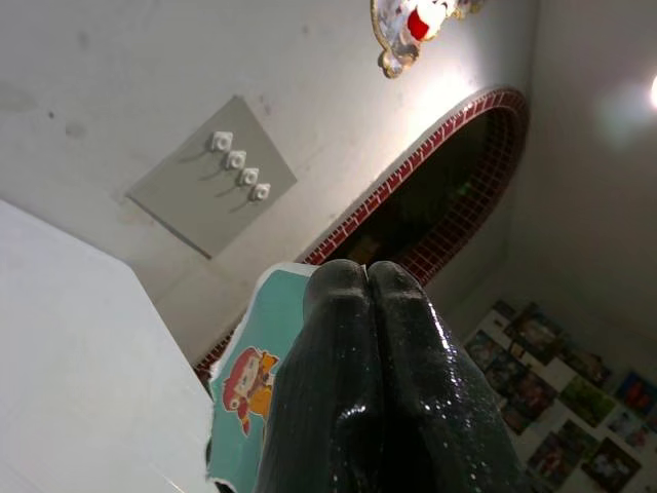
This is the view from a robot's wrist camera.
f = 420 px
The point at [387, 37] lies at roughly 0.987 metres from the camera.
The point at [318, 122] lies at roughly 1.026 metres from the camera.
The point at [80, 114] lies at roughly 0.701 metres from the camera.
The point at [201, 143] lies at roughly 0.853 metres from the camera.
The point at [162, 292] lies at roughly 1.007 metres from the camera.
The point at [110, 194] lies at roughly 0.804 metres from the camera.
